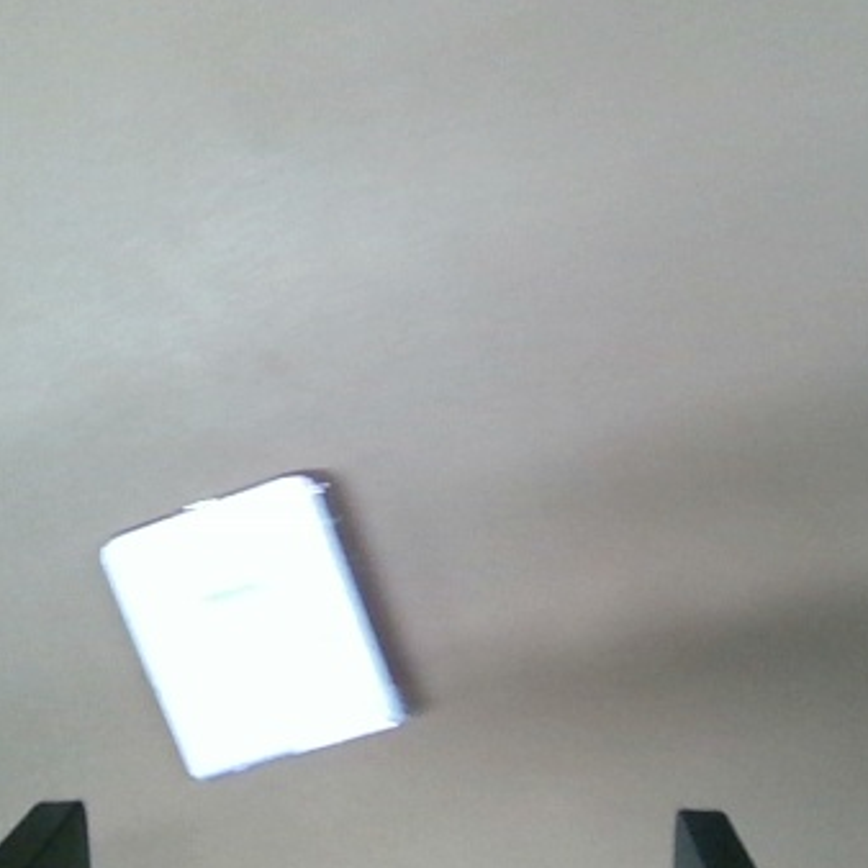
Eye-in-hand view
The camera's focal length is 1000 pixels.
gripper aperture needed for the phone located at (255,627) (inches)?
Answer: 3.3
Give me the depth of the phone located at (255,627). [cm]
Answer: 32.7
